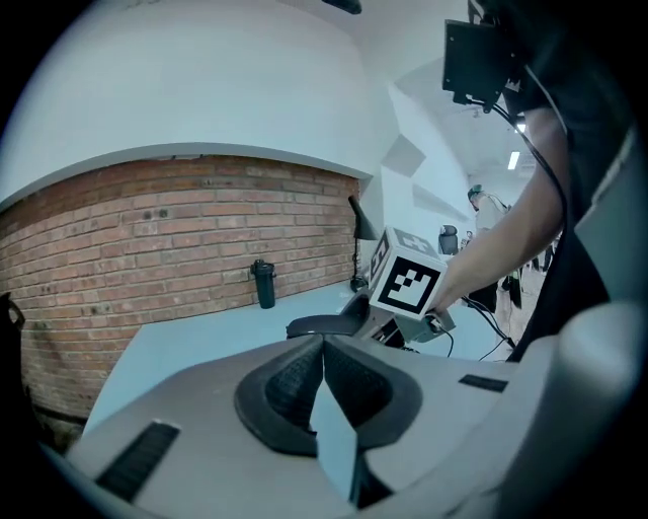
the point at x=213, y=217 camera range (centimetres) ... 53.3
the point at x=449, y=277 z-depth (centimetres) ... 16.8
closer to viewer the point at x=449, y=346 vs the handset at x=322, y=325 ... handset at x=322, y=325
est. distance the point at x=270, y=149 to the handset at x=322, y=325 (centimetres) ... 64.1
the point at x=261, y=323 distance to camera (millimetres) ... 506
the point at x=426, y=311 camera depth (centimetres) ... 17.8
